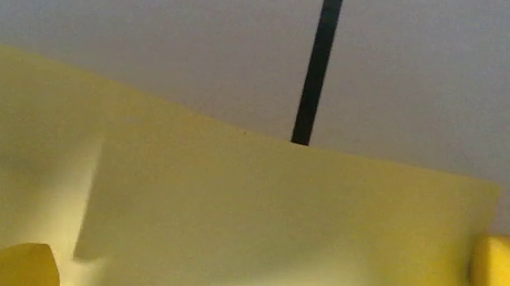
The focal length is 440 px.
The gripper tips — how far from the paper @ (x=263, y=253)?
Answer: 0.1 in
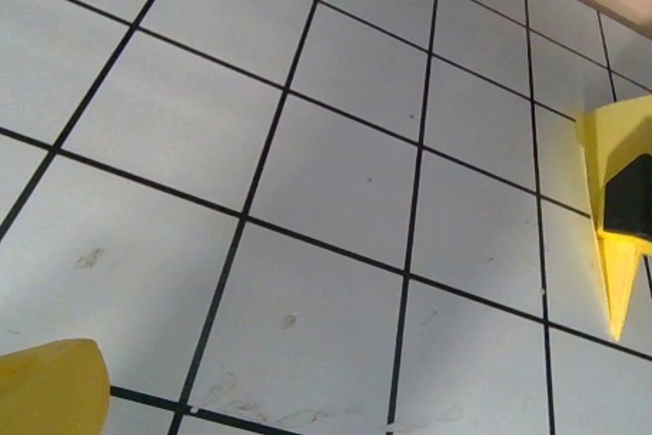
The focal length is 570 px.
The gripper tips — how far from the paper plane @ (x=618, y=274)?
1) 20.0 in 2) 13.5 in
Answer: 2)
